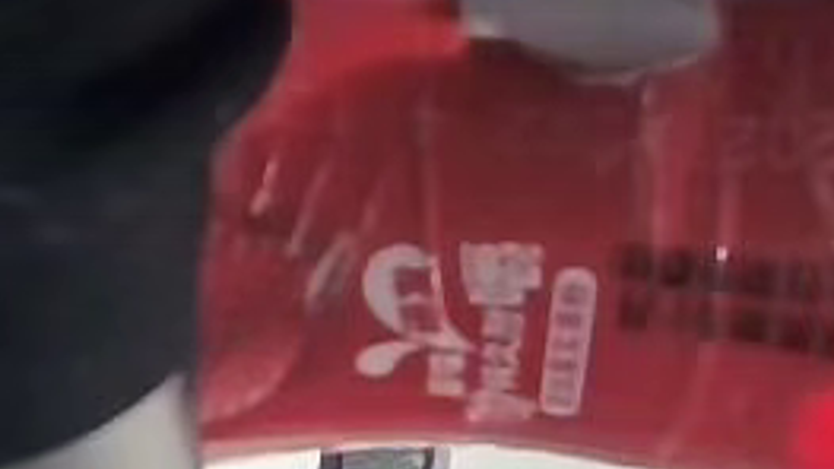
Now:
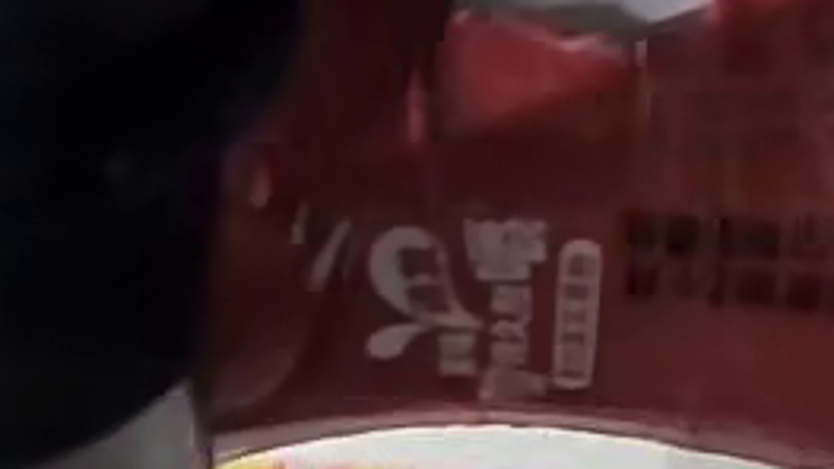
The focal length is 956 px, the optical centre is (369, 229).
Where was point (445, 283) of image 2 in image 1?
moved
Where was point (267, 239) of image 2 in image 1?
moved
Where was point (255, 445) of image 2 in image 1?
on the gripper
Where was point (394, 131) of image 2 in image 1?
moved
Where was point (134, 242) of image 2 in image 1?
on the gripper
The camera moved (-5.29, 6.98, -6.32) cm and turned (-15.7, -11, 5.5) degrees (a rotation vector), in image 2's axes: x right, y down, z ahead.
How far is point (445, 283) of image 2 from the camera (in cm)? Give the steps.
In image 1: it moved, so can't triangulate
Depth by eye ≈ 8.5 cm
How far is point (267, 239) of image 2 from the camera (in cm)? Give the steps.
In image 1: it moved, so can't triangulate
Depth by eye ≈ 8.4 cm
